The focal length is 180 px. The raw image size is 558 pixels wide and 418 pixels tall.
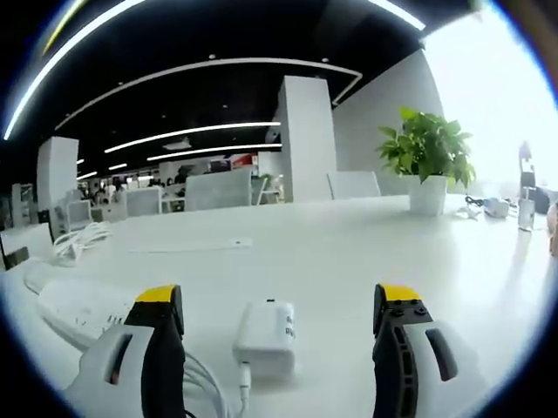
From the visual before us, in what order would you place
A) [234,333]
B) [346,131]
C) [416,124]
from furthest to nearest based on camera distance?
1. [346,131]
2. [416,124]
3. [234,333]

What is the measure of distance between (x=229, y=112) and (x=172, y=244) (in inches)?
151.66

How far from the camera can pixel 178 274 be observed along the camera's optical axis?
223 millimetres

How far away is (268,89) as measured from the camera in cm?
270.9

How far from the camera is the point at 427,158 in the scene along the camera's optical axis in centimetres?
35.8

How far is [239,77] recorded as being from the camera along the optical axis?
228.7 centimetres

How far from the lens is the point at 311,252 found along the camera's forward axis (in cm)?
29.5

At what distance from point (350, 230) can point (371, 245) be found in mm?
102

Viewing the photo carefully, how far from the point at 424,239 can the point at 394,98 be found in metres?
2.40

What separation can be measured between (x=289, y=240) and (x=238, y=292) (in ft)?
0.61

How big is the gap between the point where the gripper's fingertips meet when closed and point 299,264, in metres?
0.13

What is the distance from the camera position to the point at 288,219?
0.55 metres

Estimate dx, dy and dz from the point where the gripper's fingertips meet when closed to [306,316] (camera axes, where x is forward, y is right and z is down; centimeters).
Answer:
(1.5, 1.4, 4.0)

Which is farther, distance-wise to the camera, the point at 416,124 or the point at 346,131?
the point at 346,131

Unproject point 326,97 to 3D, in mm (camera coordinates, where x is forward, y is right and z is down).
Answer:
(2351, 735, -1670)

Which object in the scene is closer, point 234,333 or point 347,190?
point 234,333

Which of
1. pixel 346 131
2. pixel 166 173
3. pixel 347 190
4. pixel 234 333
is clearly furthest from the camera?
pixel 166 173

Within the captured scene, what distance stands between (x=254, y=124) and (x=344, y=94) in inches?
85.57

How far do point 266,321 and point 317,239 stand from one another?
0.908ft

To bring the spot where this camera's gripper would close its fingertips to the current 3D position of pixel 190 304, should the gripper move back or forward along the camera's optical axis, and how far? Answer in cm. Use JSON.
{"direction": "forward", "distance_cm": 3.2}

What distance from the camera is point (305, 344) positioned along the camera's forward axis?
110 millimetres

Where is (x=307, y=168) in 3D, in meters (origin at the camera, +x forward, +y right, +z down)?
(2.504, 0.413, -0.562)

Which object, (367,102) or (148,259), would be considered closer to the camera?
(148,259)

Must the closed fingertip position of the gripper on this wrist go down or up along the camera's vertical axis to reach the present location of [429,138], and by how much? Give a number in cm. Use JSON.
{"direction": "up", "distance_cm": 24.7}

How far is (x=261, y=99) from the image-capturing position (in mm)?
3054

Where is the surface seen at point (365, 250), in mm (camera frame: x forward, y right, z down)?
(275, 145, 69)

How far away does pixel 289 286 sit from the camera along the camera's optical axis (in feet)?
0.64
